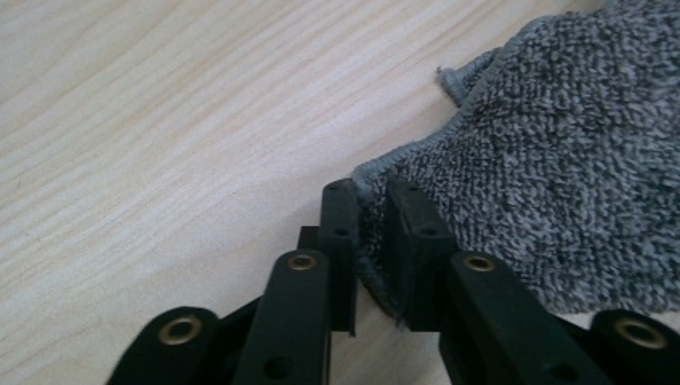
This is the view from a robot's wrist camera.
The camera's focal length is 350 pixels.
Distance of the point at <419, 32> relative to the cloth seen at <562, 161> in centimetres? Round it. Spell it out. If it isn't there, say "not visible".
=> nine centimetres
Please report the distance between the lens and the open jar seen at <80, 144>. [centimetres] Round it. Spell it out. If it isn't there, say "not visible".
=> not visible
